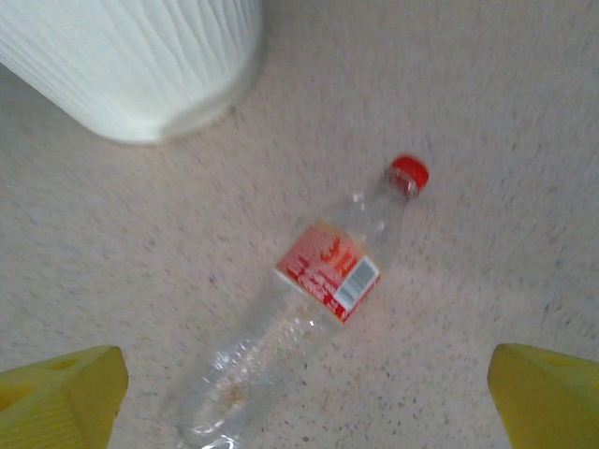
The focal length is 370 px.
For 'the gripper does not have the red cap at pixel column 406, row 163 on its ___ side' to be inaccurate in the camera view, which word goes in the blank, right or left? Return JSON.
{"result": "right"}
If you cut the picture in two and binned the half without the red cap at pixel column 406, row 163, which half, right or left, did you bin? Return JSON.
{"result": "left"}
